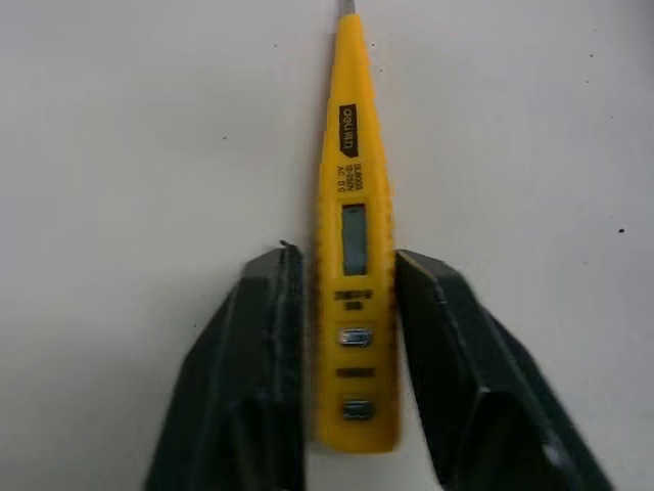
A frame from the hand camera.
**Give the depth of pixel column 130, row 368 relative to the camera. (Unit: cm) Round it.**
9

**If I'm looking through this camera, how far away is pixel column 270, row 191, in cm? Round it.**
10

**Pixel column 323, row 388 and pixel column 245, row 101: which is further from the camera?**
pixel column 245, row 101

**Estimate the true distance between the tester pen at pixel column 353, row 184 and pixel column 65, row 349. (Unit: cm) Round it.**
8

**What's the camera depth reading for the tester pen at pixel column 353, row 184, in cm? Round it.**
10

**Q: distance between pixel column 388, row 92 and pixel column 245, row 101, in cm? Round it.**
4

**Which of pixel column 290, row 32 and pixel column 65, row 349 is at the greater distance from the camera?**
pixel column 290, row 32

